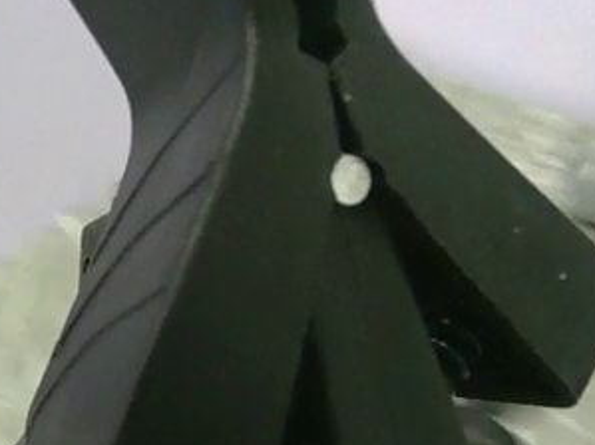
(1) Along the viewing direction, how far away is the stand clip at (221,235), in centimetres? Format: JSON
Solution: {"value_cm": 7.2}
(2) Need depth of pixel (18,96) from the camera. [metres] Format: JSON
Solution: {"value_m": 0.566}
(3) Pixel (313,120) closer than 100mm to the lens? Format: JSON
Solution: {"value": true}
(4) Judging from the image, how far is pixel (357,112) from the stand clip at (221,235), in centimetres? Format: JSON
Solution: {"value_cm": 1.8}
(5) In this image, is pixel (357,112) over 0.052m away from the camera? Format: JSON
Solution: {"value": true}
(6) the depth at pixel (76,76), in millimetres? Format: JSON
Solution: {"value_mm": 599}
